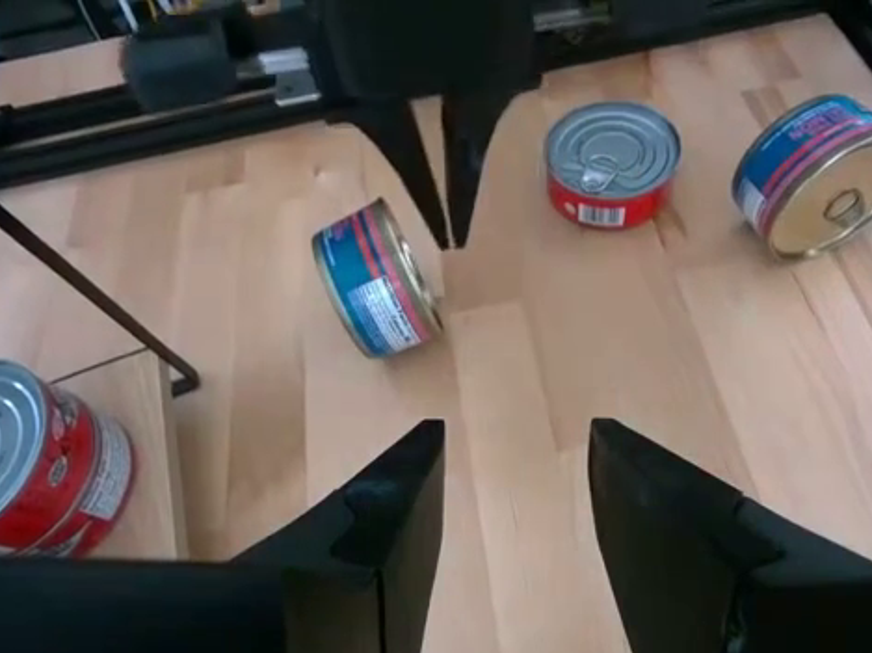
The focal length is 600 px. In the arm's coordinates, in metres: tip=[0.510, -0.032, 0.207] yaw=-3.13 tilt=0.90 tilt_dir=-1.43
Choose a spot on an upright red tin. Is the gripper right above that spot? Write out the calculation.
Upright red tin: pixel (612, 166)
Spot straight below the gripper: (555, 602)
Offset right in the image ≈ 0.055 m
Offset up in the image ≈ 0.248 m
Image right, in the arm's axes = (cos(yaw), sin(yaw)) = (cos(-3.13), sin(-3.13)) = (-1.000, -0.012)
Image up, in the arm's axes = (-sin(yaw), cos(yaw)) = (0.012, -1.000)
Move = offset right × image right + offset up × image up = 0.055 × (-1.000, -0.012) + 0.248 × (0.012, -1.000) = (-0.052, -0.249) m
Goal = tip + move = (0.510, -0.032) + (-0.052, -0.249) = (0.458, -0.281) m
Length of the move = √((-0.052)² + (-0.249)²) = 0.254 m
Lined up (within 0.02 m)? 0.254 ≥ 0.02, so no
